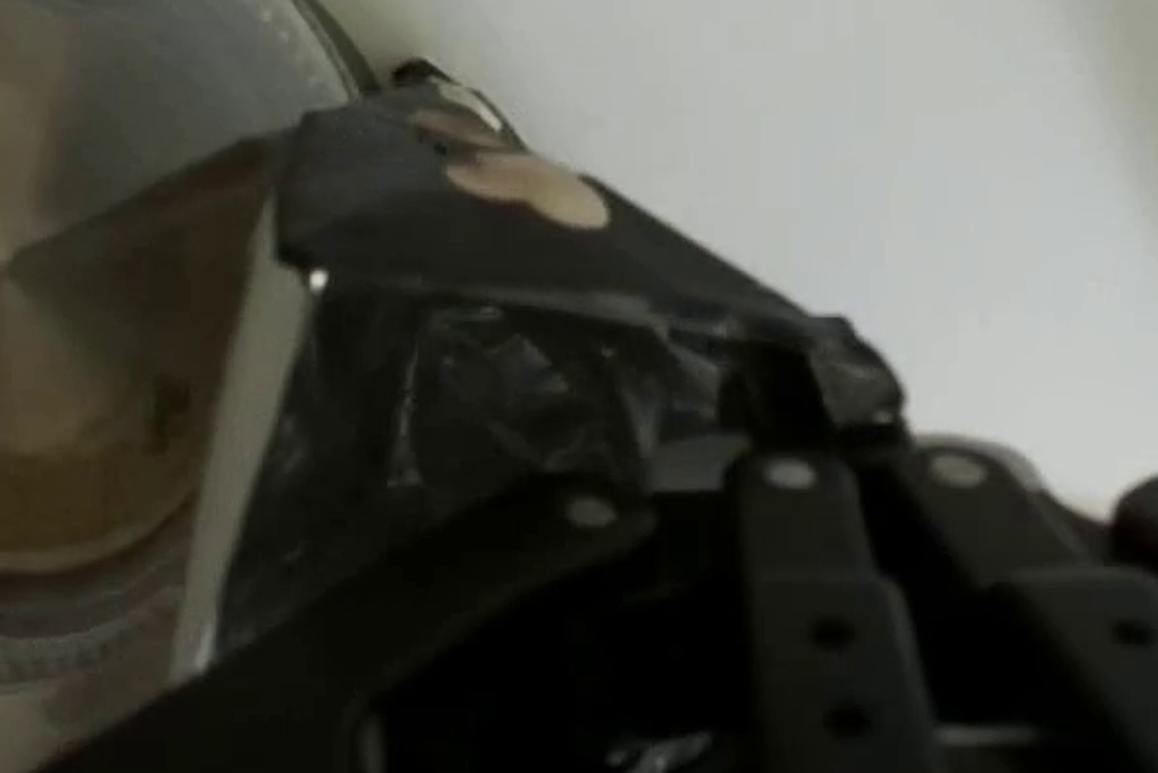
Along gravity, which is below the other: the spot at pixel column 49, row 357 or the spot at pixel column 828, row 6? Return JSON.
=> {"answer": "spot at pixel column 828, row 6"}
